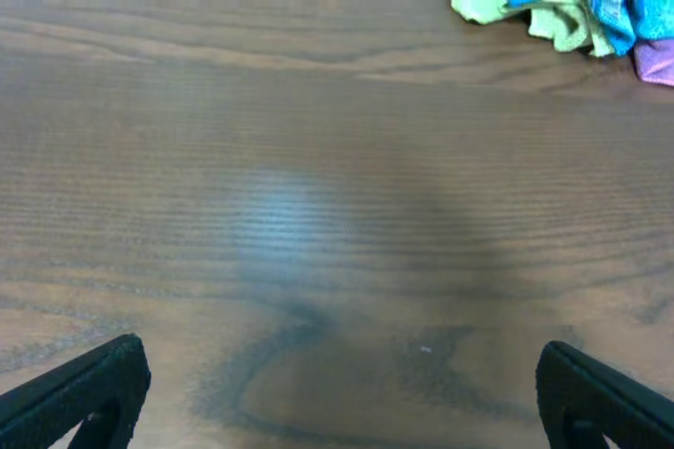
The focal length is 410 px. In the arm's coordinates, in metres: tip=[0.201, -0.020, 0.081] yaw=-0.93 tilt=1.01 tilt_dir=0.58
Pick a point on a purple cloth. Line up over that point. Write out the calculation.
Purple cloth: pixel (673, 61)
Going straight down, the gripper lands at: (316, 421)
Error right in the picture: about 0.271 m
Error up in the picture: about 0.262 m
Picture right, in the arm's axes = (cos(yaw), sin(yaw)) = (cos(-0.93), sin(-0.93)) = (0.598, -0.802)
Picture up, in the arm's axes = (-sin(yaw), cos(yaw)) = (0.802, 0.598)
Move = error right * picture right + error up * picture up = 0.271 * (0.598, -0.802) + 0.262 * (0.802, 0.598) = (0.372, -0.061) m
Goal = tip + move = (0.201, -0.020) + (0.372, -0.061) = (0.573, -0.081) m
Length of the move = sqrt(0.372^2 + (-0.061)^2) = 0.377 m
Lined up already (within 0.02 m)? 0.377 >= 0.02, so no
